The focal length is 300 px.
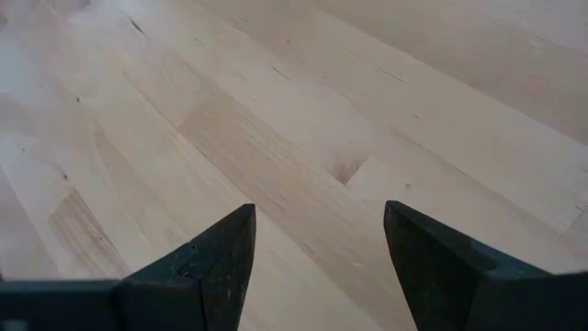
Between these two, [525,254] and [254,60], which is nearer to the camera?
[525,254]

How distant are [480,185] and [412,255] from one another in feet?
0.33

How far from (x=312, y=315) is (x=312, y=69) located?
0.525 feet

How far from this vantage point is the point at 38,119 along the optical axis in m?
0.28

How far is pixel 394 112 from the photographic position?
186 mm

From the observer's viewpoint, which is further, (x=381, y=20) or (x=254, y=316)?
(x=381, y=20)

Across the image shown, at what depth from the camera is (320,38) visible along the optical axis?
21.9 centimetres

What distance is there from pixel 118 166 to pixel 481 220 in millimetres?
254

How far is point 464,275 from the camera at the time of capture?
6.5cm

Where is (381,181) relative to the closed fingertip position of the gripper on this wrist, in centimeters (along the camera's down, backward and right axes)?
(-1.0, -6.7, 4.1)

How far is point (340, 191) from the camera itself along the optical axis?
18.2cm

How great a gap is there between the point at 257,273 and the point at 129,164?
138 millimetres

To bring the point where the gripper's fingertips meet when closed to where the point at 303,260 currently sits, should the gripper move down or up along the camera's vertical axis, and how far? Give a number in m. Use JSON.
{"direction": "down", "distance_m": 0.037}

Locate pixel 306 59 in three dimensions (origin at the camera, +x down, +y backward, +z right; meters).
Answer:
(-0.078, -0.217, 0.009)

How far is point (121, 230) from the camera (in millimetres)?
219

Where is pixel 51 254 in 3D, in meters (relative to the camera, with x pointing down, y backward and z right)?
(0.069, -0.231, -0.190)

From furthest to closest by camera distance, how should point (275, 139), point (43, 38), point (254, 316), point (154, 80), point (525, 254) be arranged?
point (43, 38)
point (154, 80)
point (275, 139)
point (254, 316)
point (525, 254)

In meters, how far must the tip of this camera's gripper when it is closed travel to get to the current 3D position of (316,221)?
0.07

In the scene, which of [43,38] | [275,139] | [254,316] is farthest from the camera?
[43,38]

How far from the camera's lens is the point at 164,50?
0.852ft

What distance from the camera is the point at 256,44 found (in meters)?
0.23

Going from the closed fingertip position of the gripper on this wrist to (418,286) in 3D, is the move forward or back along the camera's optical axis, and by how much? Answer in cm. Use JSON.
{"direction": "back", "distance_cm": 2.5}

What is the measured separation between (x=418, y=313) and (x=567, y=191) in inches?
4.91

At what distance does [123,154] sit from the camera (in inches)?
9.40

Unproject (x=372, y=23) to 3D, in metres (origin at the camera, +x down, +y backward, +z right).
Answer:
(-0.101, -0.210, 0.056)

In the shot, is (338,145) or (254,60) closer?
(338,145)
